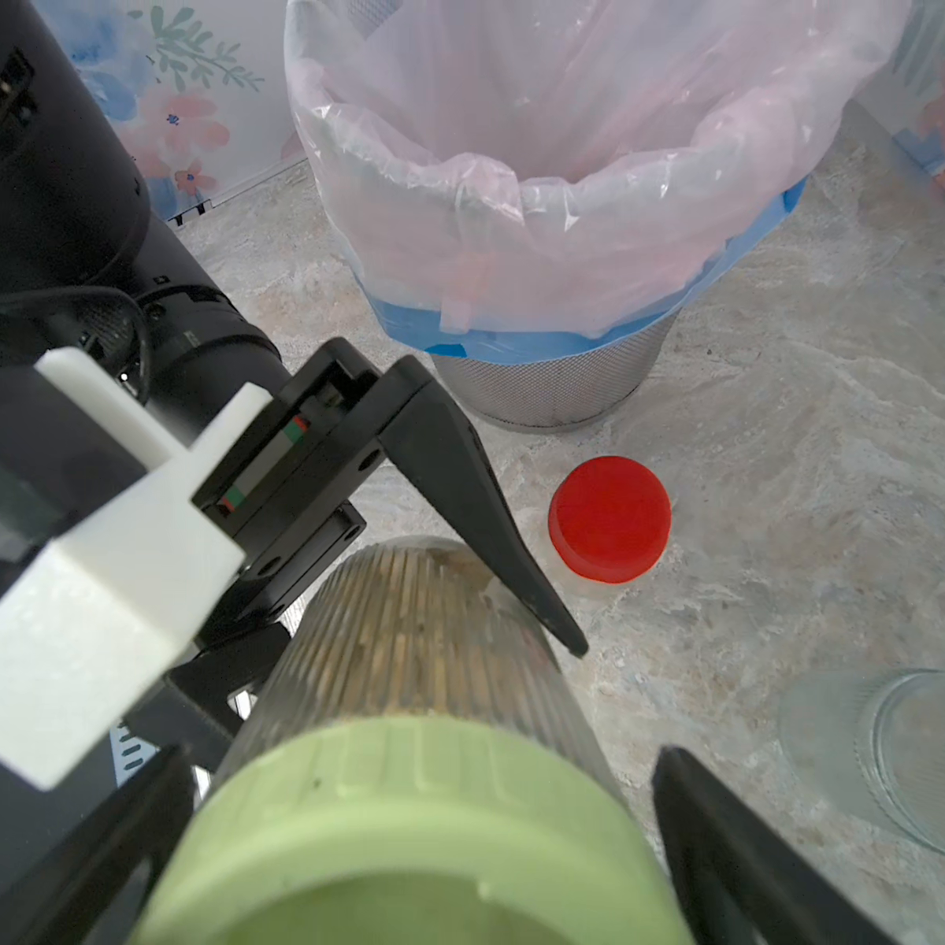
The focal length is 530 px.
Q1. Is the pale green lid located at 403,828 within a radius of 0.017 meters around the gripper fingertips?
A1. No

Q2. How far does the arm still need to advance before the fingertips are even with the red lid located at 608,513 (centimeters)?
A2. 21.2 centimeters

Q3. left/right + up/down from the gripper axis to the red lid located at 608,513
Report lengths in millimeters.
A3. 104 millimeters right and 74 millimeters down

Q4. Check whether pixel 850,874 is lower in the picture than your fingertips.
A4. Yes

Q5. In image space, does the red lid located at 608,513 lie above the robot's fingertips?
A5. Yes

